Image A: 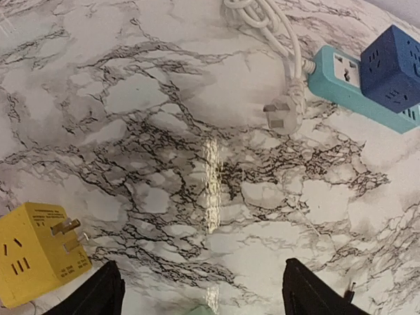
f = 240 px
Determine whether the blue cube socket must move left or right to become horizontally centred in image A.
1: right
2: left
2
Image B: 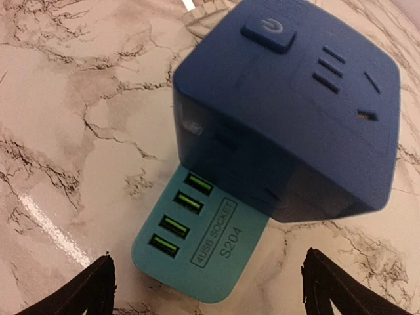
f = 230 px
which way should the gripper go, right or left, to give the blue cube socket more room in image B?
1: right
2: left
2
